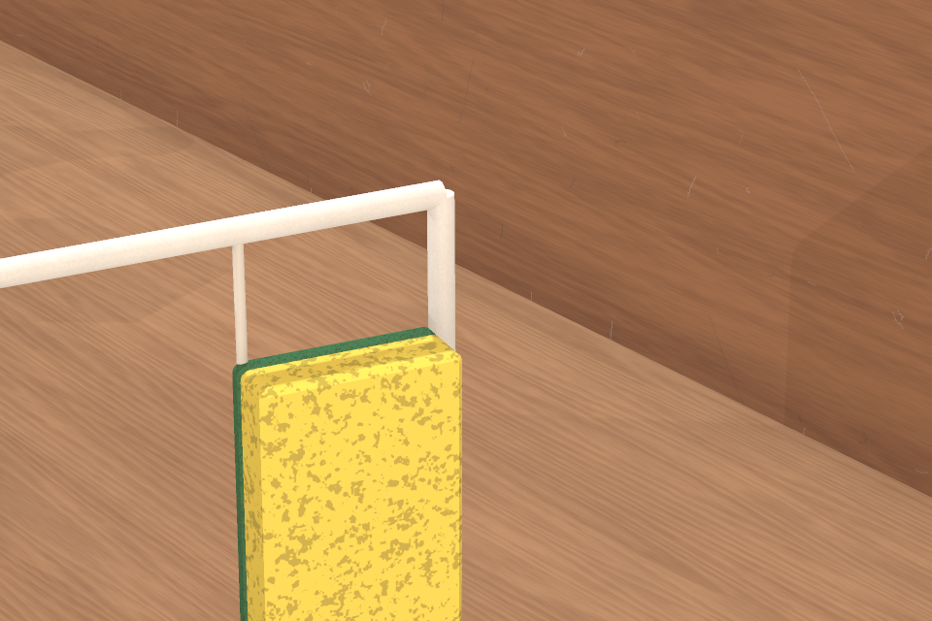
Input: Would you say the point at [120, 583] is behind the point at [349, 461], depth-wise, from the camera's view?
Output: Yes
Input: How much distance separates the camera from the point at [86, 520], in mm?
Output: I'd say 1173 millimetres.
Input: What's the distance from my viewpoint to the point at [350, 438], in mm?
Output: Estimated at 934 millimetres.
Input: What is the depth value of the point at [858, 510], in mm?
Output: Somewhere near 1177 millimetres.
